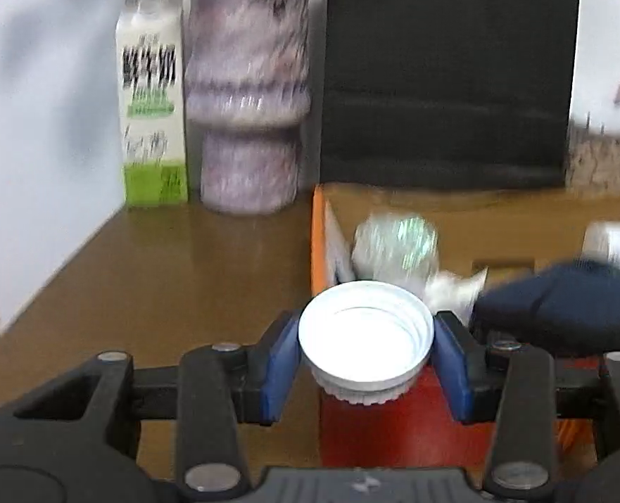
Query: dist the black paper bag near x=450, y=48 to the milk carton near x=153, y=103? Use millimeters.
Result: Close to 318 mm.
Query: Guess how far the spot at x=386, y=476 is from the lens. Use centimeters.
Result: Somewhere near 6.3 cm.
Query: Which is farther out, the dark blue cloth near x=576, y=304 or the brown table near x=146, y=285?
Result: The brown table, it's more distant.
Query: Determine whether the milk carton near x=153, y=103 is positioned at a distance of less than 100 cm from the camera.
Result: yes
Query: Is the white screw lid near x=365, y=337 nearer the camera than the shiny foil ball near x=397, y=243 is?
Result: yes
